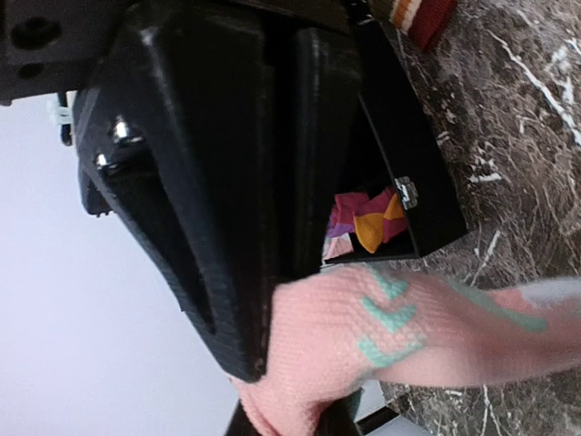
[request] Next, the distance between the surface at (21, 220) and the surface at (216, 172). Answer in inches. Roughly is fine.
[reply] approximately 28 in
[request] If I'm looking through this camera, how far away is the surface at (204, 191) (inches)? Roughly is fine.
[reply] approximately 2 in
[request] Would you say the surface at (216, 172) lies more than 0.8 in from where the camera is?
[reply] yes
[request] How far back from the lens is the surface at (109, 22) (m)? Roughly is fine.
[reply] approximately 0.03 m
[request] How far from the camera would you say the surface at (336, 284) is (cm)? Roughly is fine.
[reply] approximately 6 cm
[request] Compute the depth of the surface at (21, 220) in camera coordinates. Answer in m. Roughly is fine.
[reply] approximately 0.50 m
